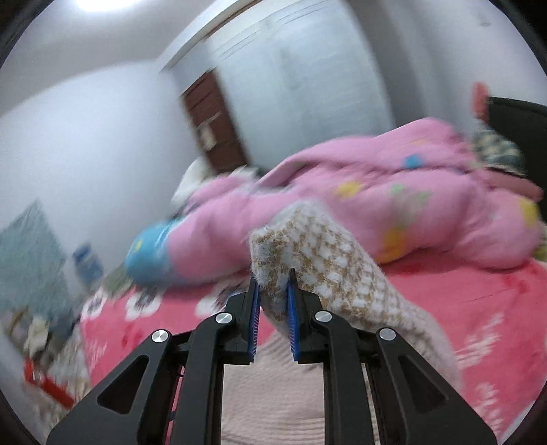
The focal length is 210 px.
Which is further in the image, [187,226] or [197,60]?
[197,60]

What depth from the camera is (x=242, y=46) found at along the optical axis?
1.66 m

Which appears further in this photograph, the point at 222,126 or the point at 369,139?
the point at 222,126

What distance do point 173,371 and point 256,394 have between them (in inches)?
12.14

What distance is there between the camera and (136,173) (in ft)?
6.84

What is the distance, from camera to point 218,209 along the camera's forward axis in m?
0.60

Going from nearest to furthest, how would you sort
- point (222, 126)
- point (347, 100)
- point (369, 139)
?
point (369, 139), point (347, 100), point (222, 126)

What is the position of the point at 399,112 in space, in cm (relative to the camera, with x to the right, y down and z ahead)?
(130.9, -116.5, 164.2)

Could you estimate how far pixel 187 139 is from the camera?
2.64 metres

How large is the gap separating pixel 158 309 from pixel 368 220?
732 mm

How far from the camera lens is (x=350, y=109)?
1.62 meters

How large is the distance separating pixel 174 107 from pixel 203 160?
935 mm

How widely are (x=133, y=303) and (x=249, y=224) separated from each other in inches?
25.15

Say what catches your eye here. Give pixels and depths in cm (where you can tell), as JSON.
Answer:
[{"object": "dark headboard", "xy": [519, 119]}, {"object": "brown door", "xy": [212, 123], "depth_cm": 240.8}]

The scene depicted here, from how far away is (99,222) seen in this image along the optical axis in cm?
172.7

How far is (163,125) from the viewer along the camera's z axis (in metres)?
2.32

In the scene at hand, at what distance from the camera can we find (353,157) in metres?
0.54

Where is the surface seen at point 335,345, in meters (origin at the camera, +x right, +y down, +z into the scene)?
(0.022, 0.040, 0.061)
